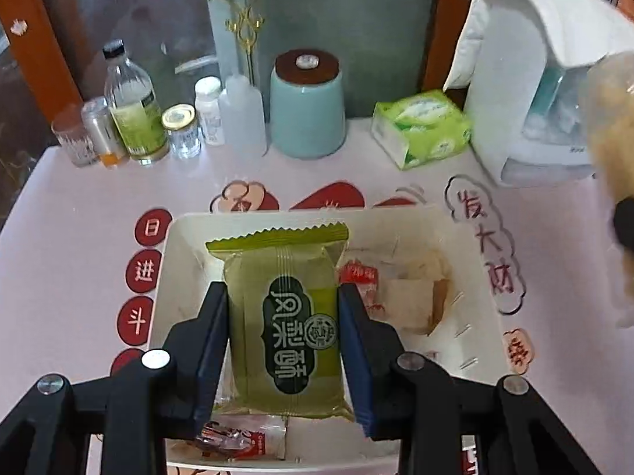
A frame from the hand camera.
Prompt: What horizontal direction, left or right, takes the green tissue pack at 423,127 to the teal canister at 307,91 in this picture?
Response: left

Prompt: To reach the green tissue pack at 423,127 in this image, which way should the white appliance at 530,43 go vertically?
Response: down

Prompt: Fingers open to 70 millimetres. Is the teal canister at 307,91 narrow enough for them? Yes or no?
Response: No

